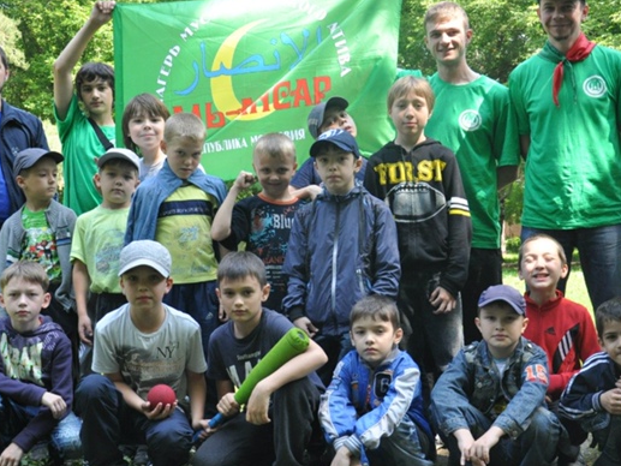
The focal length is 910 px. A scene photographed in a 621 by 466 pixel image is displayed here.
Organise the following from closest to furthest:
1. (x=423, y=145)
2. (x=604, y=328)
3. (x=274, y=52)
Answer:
(x=604, y=328)
(x=423, y=145)
(x=274, y=52)

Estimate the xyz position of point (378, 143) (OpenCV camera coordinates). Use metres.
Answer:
(0.51, -0.66, 6.69)

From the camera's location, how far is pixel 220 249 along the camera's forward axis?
5.36 meters

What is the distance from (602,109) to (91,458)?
3.39 m

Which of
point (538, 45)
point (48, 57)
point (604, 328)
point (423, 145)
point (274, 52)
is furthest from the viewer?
point (48, 57)

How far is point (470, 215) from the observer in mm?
5302

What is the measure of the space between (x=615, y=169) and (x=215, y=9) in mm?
3555

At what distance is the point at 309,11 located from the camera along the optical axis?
7034mm

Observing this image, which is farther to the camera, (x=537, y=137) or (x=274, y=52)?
(x=274, y=52)

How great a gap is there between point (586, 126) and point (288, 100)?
2562 mm

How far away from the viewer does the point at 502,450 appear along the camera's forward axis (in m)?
4.55

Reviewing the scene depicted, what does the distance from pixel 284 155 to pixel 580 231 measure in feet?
5.80

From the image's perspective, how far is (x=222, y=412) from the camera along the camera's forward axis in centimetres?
467

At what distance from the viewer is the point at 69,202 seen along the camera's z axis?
6.47 meters

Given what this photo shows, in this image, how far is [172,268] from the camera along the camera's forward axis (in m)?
5.37

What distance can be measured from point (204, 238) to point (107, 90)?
1.79m

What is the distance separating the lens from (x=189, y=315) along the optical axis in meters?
5.28

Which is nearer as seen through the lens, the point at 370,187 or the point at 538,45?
the point at 370,187

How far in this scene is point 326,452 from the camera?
187 inches

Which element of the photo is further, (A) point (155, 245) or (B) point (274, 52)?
(B) point (274, 52)

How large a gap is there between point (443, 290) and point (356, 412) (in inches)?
37.4

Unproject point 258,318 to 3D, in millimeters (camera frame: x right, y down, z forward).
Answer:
(-270, 451, 4806)

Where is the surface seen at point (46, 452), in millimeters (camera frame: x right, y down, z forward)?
(-1623, 1347, 5707)
